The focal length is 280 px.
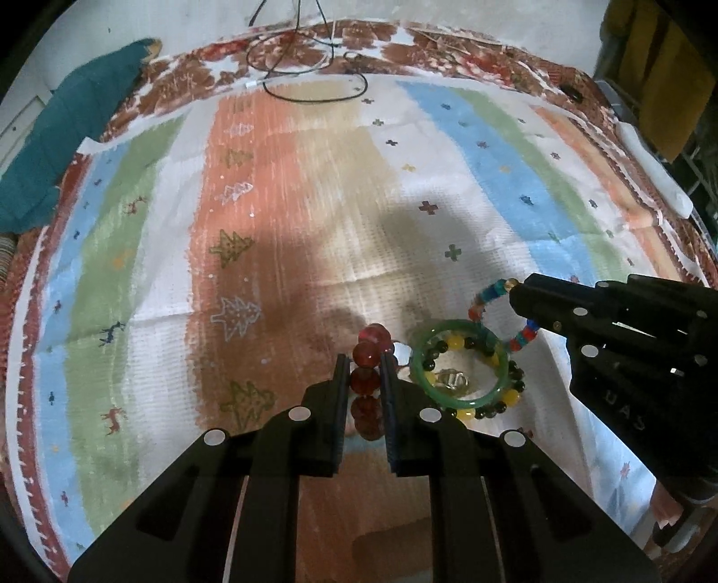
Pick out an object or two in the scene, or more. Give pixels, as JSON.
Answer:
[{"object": "rumpled teal fabric", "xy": [67, 130]}, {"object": "smooth glossy green bangle", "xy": [462, 363]}]

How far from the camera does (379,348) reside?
0.12m

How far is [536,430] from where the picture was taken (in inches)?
6.83

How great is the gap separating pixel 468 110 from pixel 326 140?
278 mm

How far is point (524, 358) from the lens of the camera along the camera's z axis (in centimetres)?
20.0

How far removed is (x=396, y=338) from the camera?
20.2 centimetres

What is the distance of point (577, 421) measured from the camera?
17.2cm

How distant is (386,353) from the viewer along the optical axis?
119 millimetres

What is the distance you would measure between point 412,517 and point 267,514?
163 mm

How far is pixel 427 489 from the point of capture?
0.15m

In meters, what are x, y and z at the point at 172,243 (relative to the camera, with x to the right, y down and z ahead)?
(-0.183, -0.050, 0.216)

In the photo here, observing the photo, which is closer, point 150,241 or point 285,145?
point 150,241

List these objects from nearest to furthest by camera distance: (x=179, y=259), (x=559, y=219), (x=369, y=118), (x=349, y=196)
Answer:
(x=179, y=259), (x=349, y=196), (x=559, y=219), (x=369, y=118)

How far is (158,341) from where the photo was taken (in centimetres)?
17.6

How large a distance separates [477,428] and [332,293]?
0.15m

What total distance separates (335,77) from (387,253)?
0.40 m

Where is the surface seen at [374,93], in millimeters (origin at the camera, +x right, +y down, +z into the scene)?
(18, -332, 365)

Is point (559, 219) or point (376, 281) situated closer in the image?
point (376, 281)
